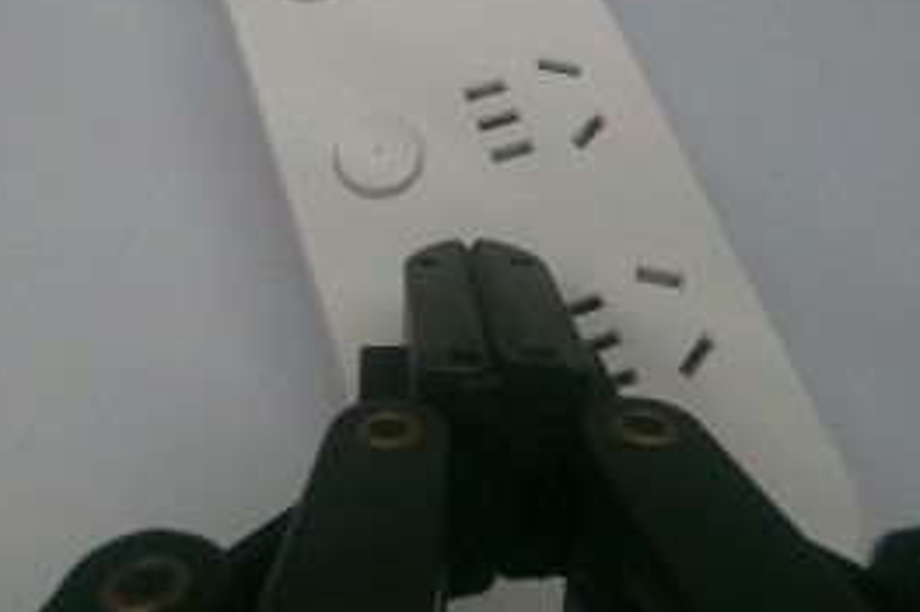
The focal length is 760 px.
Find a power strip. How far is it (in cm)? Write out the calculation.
Pixel: (463, 120)
Edge pixels: (320, 294), (663, 118)
Apparent size = √((663 - 320)² + (294 - 118)²) = 386 px
Real size ≈ 6.6 cm
Distance = focal length × real size / apparent size = 760 × 6.6 / 386 = 13.0 cm
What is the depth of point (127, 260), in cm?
15.5
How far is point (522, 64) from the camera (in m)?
0.135
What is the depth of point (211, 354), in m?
0.148
